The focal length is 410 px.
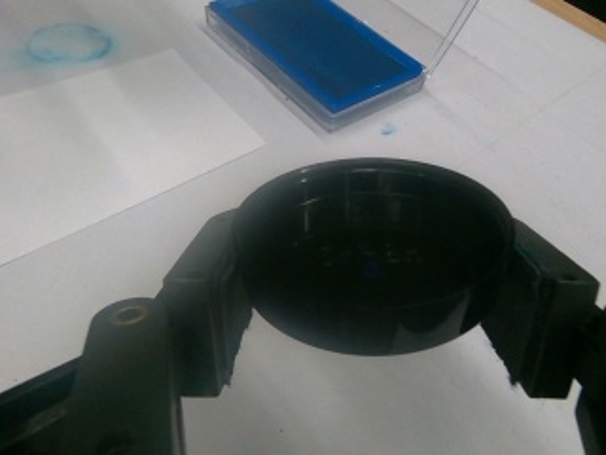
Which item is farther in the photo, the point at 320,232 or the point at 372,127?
the point at 372,127

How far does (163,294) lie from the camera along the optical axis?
0.076m

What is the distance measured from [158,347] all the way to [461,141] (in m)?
0.238

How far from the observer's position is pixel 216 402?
0.152 metres

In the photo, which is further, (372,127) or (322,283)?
(372,127)

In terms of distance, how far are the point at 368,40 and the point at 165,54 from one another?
5.37 inches

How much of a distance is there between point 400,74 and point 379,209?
169 mm

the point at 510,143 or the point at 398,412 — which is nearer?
the point at 398,412

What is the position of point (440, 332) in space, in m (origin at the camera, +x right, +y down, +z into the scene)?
(0.027, 0.021, 0.079)

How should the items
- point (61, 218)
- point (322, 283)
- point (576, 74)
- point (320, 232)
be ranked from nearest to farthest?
point (322, 283), point (320, 232), point (61, 218), point (576, 74)

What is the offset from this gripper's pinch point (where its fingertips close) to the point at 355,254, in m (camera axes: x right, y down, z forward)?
(-0.001, -0.001, 0.004)

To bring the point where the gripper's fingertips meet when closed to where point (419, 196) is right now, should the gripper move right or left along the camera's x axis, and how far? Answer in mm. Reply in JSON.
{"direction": "right", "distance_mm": 20}

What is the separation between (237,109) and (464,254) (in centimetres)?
18.1

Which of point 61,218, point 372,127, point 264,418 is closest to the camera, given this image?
point 264,418

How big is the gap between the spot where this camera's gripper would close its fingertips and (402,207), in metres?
0.025

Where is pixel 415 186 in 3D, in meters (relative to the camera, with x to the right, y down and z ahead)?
(0.034, -0.012, 0.122)

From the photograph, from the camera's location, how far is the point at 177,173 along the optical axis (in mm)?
215

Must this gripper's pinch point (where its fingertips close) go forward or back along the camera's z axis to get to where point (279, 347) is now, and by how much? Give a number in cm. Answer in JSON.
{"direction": "forward", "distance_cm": 5.5}

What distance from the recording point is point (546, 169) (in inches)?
9.75

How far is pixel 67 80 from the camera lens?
24.7cm

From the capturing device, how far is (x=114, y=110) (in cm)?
23.6

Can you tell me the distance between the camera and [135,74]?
25.7cm

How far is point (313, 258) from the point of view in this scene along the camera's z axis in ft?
0.380

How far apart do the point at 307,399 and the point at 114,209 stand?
0.406 ft

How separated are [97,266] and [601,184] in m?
0.285

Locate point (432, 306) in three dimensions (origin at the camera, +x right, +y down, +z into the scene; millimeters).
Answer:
(24, 15, 75)

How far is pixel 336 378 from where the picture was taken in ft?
0.529
